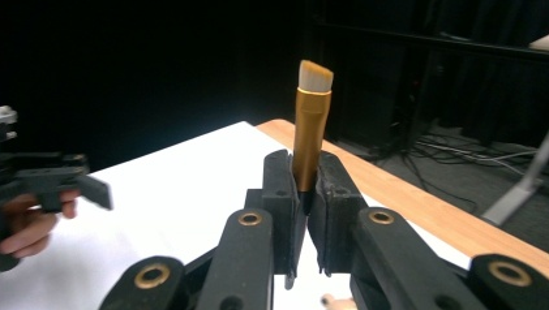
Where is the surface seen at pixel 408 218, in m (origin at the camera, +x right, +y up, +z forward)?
(0.194, -0.091, 0.406)

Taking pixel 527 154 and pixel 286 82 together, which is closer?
pixel 286 82

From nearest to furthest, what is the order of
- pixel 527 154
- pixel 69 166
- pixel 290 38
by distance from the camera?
pixel 69 166 → pixel 290 38 → pixel 527 154

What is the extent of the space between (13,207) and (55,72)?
0.574 m

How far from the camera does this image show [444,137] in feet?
6.192

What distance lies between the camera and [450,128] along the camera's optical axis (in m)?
1.930

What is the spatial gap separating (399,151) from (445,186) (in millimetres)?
328

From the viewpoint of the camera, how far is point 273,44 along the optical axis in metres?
1.251

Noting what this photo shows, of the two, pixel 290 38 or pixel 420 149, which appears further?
pixel 420 149

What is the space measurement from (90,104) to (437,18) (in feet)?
5.194

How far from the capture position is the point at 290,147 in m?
0.588

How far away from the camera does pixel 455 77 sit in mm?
1734

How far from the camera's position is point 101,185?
0.258m

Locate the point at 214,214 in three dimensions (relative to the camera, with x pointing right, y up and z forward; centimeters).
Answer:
(-8.5, -8.4, 40.1)

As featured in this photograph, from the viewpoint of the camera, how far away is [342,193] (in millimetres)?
76

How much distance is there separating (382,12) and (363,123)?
59.0cm

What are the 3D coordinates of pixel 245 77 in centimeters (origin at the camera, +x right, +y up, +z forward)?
(-12.0, 32.6, 119.1)

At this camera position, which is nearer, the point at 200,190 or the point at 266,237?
the point at 266,237

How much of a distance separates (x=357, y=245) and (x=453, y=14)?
1.908 meters

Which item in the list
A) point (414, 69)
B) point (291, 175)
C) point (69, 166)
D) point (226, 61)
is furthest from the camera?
point (414, 69)

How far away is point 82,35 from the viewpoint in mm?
714

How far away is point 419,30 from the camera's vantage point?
1469mm

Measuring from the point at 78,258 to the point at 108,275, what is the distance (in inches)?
2.12
